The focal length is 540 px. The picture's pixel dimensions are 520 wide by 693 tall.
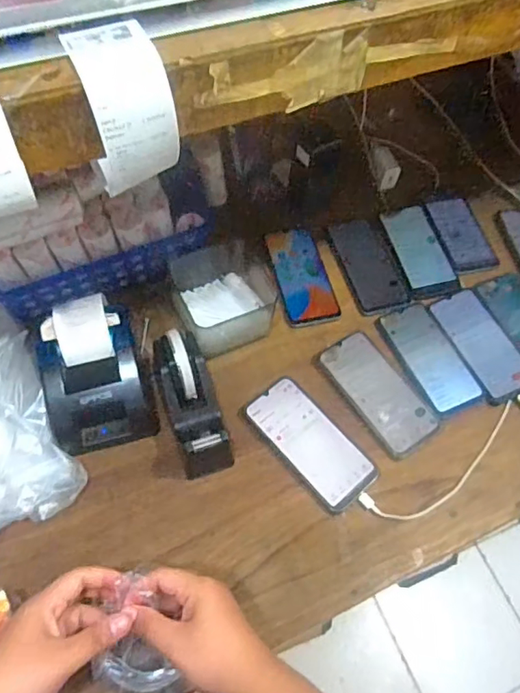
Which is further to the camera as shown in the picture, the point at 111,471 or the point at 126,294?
the point at 126,294

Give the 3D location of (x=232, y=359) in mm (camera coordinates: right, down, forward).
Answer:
(-36, 17, 707)

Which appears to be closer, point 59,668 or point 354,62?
point 59,668

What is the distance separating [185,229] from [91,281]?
14.4 centimetres

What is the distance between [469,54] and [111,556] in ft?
2.021

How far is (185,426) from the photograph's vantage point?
62.0 centimetres

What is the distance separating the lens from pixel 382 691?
1.233m

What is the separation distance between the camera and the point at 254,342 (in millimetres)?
722

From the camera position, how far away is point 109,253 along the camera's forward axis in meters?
0.691

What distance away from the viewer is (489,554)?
1.347 meters

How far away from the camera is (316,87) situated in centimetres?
45.0

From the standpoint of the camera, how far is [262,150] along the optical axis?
0.871 metres

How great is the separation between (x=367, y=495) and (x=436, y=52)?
45.9cm

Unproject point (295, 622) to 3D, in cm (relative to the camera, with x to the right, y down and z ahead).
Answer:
(3.7, 28.9, 56.7)

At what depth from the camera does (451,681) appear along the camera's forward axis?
1211 millimetres

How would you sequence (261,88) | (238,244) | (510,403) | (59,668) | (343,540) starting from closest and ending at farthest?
(59,668)
(261,88)
(343,540)
(510,403)
(238,244)

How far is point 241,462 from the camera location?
2.131ft

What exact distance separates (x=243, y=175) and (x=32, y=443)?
0.507 m

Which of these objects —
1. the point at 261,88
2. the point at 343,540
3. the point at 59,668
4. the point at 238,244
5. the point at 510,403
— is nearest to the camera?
the point at 59,668

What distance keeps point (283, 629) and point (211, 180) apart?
23.06 inches

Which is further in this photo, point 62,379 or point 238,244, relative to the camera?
point 238,244

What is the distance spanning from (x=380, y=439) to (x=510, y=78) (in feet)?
2.222

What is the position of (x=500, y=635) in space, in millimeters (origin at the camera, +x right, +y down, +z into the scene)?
(561, 675, 1266)
